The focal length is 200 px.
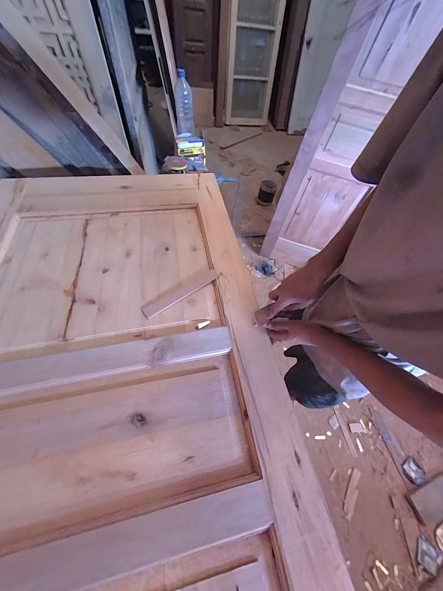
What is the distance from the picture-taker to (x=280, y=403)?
17.42 inches

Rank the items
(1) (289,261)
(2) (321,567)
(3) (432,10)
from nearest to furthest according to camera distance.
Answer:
1. (2) (321,567)
2. (3) (432,10)
3. (1) (289,261)

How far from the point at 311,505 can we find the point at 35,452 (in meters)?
0.511

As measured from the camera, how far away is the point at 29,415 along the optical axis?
1.340ft

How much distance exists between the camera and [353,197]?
1324mm

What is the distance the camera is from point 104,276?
0.592m

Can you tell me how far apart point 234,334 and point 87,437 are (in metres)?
0.365

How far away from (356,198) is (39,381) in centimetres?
174.7

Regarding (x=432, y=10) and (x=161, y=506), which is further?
(x=432, y=10)

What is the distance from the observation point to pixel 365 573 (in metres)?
0.876

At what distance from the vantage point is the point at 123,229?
702 millimetres

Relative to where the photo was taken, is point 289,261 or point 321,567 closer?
point 321,567

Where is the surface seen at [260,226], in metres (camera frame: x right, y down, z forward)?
(0.417, -0.730, 2.155)

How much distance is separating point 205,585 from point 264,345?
1.331ft

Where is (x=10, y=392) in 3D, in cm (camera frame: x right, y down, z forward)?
(-44.0, 20.3, 42.3)

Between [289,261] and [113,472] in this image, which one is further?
[289,261]

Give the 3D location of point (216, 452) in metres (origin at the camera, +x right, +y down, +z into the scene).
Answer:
(-0.010, 0.307, 0.398)

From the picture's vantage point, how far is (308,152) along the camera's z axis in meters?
1.249

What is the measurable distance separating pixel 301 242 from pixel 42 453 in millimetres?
1779

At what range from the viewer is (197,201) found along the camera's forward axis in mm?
796

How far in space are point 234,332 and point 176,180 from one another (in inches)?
27.67

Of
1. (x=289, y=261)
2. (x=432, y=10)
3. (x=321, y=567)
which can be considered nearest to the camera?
(x=321, y=567)

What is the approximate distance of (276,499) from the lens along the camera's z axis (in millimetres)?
358
